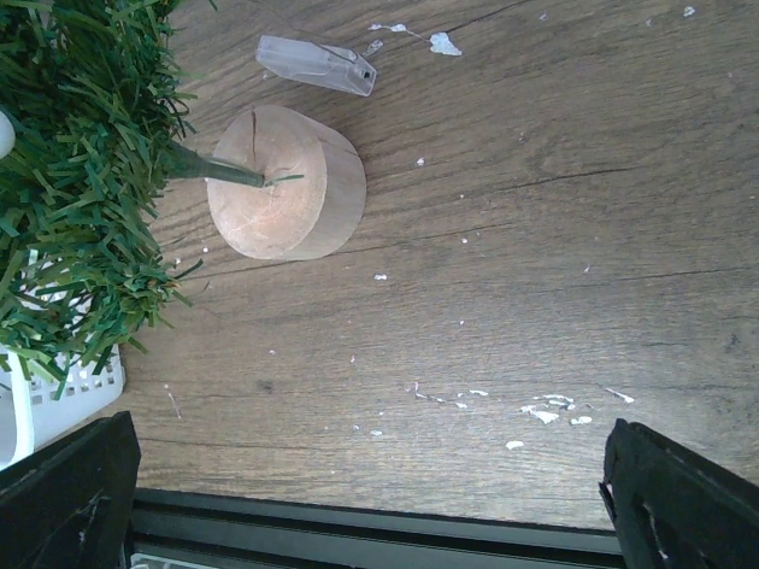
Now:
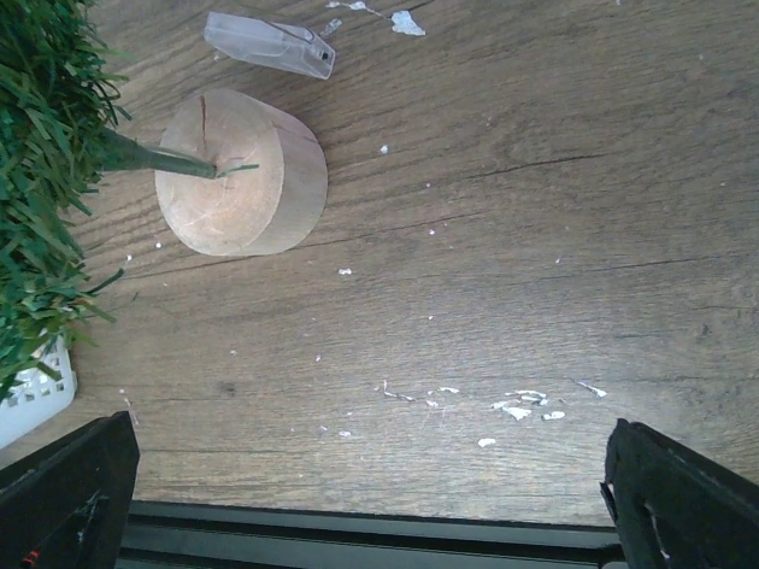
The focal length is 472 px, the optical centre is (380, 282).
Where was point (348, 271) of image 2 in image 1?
[384, 277]
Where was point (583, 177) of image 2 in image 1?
[613, 190]
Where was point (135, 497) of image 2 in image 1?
[173, 488]
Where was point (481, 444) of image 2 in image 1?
[509, 446]
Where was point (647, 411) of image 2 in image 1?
[675, 419]
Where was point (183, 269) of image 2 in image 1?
[228, 272]
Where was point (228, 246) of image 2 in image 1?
[272, 250]
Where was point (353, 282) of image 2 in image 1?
[388, 287]
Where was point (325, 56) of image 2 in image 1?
[367, 74]
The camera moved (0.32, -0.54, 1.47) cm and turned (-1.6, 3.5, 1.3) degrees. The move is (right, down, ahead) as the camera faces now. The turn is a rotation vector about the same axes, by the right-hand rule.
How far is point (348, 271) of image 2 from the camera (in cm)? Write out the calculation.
Match in image 1: (384, 277)
Lens distortion: small
With the camera's turn undone = (384, 277) rotated by (1.6, -3.5, -1.3) degrees = (355, 264)
Disparity in x = 355 - 348 = 7 px, too small to triangulate
Depth ~ 29.6 cm
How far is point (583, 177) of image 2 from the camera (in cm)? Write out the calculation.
Match in image 1: (613, 190)
Lens distortion: small
With the camera's turn undone = (613, 190) rotated by (1.6, -3.5, -1.3) degrees = (577, 174)
Disparity in x = 577 - 583 = -6 px, too small to triangulate
Depth ~ 24.1 cm
